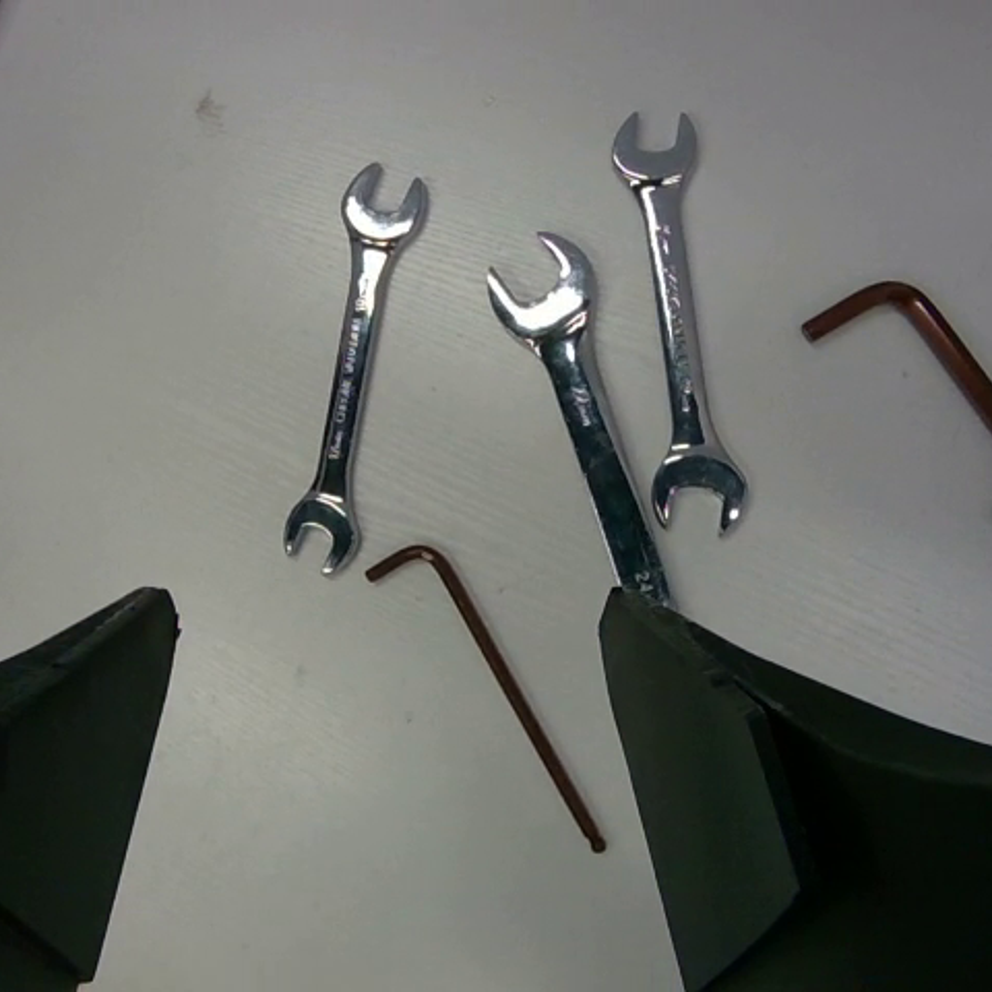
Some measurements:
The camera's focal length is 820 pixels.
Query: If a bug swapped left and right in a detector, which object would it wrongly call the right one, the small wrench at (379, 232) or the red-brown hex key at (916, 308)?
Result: the small wrench
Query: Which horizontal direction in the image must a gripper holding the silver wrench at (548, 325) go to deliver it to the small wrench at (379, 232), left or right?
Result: left
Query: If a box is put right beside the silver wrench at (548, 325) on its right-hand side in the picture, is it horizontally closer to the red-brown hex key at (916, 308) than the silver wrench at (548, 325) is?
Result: yes
